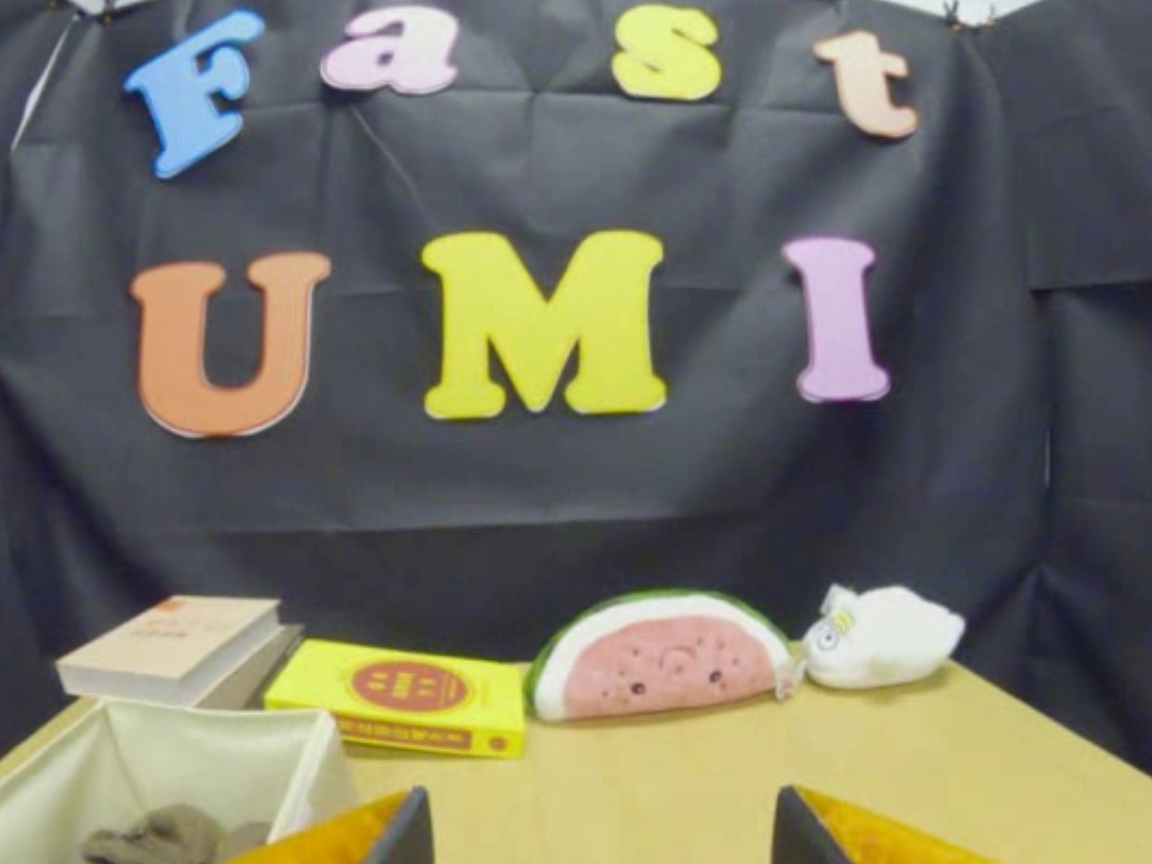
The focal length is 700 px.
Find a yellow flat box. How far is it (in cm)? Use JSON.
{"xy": [401, 698], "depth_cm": 67.3}
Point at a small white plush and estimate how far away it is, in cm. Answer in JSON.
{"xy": [880, 637], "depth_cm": 76.1}
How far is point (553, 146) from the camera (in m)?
1.003
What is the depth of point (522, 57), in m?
0.983
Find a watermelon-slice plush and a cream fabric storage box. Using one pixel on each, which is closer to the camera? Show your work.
Watermelon-slice plush: pixel (661, 657), depth ~ 73.4 cm
Cream fabric storage box: pixel (126, 795), depth ~ 37.4 cm
Depths: 37.4 < 73.4
Answer: cream fabric storage box
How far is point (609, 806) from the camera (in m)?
0.560
